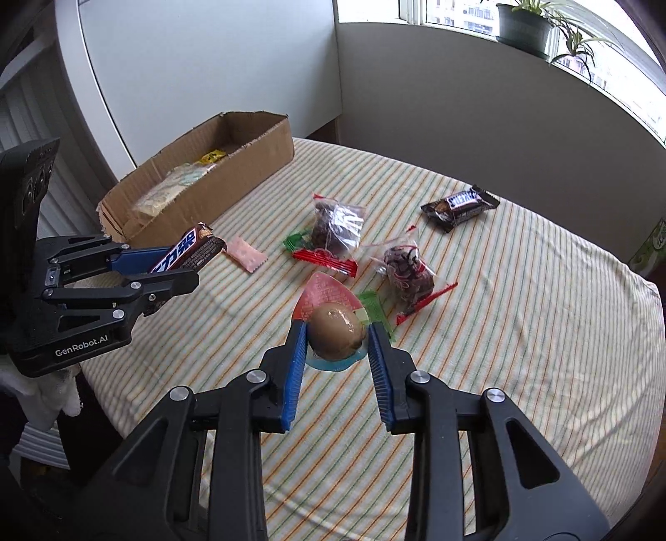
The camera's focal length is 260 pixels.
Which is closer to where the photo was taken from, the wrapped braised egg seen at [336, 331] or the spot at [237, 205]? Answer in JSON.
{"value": "wrapped braised egg seen at [336, 331]"}
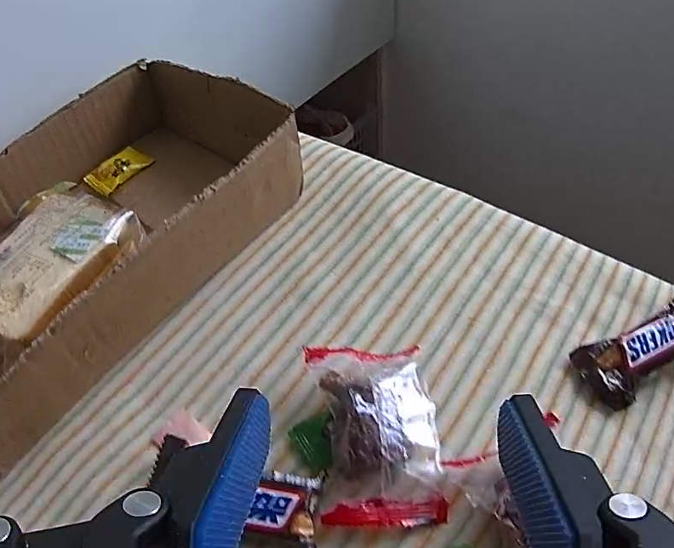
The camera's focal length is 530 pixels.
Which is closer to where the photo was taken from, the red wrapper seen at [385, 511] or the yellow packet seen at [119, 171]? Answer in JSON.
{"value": "red wrapper"}
